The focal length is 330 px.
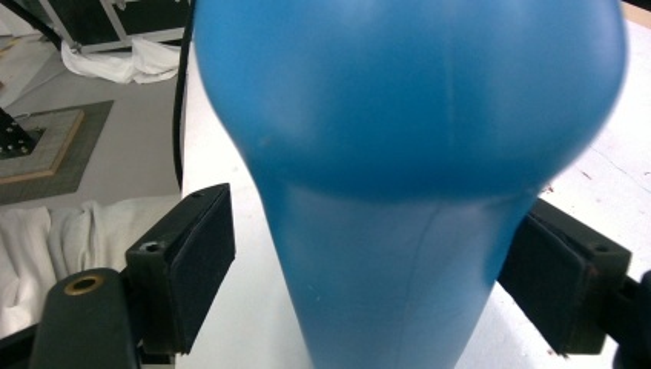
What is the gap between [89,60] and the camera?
66.54 inches

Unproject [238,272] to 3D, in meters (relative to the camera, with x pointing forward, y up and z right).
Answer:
(0.197, -0.052, -0.051)

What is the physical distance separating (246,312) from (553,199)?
204mm

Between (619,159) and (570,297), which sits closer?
(570,297)

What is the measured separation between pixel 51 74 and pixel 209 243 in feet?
7.612

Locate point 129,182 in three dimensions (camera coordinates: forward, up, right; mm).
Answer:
(1187, 10, -696)

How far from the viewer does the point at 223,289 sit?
191 millimetres

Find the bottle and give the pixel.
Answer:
[399, 154]

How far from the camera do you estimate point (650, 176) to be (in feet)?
0.733

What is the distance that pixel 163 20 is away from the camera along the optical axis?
165.2cm

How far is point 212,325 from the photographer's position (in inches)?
6.97

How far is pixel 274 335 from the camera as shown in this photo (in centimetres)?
17.1

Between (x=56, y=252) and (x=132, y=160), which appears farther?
(x=132, y=160)

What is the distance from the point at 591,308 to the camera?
0.064m

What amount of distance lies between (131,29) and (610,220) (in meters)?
2.012

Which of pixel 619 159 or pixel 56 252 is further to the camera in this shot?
pixel 56 252

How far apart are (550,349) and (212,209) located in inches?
6.67

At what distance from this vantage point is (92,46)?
5.531 feet
